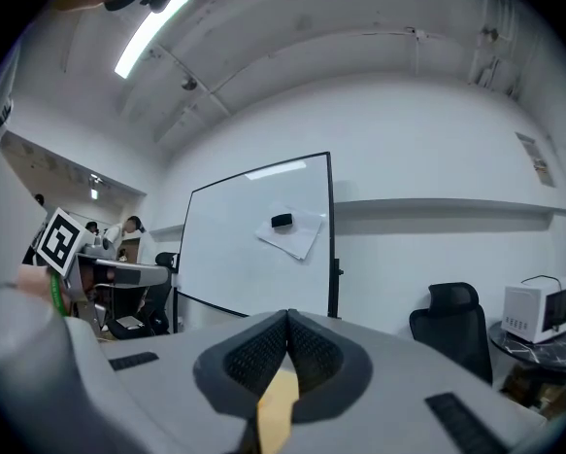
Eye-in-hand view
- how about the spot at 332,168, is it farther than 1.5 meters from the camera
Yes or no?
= No.
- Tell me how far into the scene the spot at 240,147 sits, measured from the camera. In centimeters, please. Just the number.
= 135.4
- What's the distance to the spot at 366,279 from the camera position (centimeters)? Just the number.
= 73.7
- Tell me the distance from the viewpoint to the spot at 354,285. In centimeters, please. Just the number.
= 75.4
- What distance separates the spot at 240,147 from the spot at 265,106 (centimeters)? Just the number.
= 63.9
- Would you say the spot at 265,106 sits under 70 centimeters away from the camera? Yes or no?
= No.
